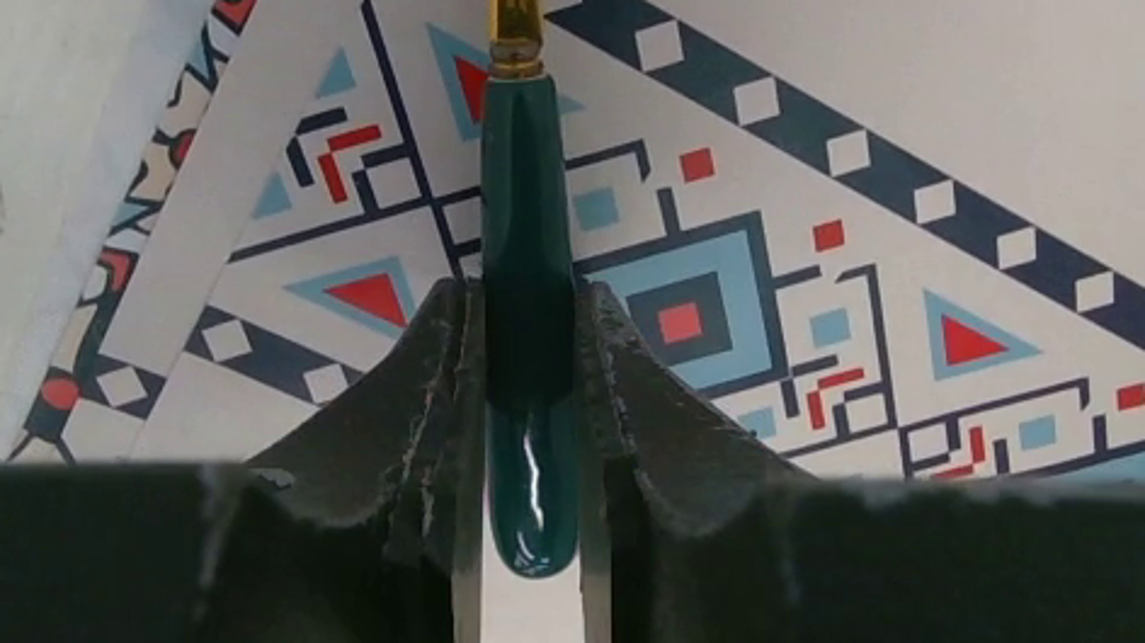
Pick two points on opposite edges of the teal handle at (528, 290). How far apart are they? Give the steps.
Real span ≈ 7.8 cm
Edges: (524, 81), (535, 576)
Span in pixels = √((535 − 524)² + (576 − 81)²) = 495 px
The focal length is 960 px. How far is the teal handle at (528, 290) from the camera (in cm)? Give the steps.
Depth = focal length × real span / span in pixels = 960 × 7.8 / 495 = 15.1 cm
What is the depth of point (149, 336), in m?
0.16
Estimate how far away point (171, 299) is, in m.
0.16
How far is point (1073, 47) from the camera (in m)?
0.15
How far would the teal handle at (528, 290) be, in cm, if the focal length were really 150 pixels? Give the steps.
Depth = focal length × real span / span in pixels = 150 × 7.8 / 495 = 2.4 cm
